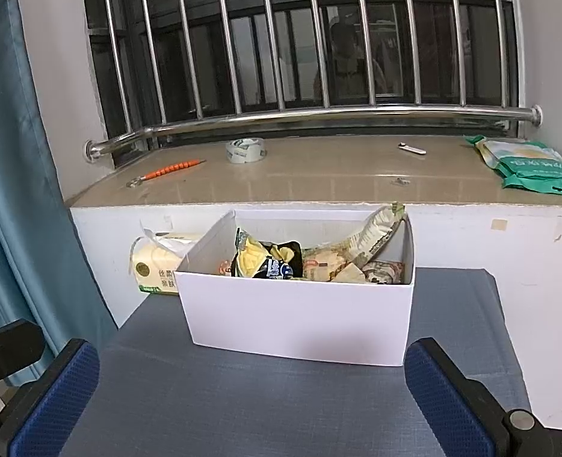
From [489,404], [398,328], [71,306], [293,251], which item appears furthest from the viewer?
[71,306]

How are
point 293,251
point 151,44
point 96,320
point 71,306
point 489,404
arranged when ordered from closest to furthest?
point 489,404 < point 293,251 < point 71,306 < point 96,320 < point 151,44

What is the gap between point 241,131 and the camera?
1.139 meters

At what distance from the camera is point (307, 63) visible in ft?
3.193

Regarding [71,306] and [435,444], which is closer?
[435,444]

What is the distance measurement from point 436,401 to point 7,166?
76.8cm

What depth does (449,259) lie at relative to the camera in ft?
1.963

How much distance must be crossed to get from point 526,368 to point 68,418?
0.886 metres

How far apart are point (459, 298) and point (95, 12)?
3.810 ft

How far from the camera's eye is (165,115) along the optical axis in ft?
3.587

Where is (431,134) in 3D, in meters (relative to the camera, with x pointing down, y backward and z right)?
(-0.276, -1.010, 0.450)

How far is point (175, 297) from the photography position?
1.952 ft

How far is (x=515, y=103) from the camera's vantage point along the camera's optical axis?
0.912m

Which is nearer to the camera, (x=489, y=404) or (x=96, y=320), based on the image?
(x=489, y=404)

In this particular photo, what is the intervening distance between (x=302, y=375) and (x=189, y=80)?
0.934 metres

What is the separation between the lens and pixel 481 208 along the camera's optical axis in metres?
0.550

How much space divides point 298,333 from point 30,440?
0.384 meters

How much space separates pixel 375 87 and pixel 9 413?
39.79 inches

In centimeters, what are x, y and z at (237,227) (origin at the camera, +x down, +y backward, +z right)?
(-0.1, -62.3, -7.3)

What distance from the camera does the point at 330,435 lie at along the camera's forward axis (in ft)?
1.109

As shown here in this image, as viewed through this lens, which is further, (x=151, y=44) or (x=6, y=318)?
(x=151, y=44)

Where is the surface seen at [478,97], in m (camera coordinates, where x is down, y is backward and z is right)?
(-0.378, -0.922, 0.583)

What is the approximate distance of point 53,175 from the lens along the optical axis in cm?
68.3
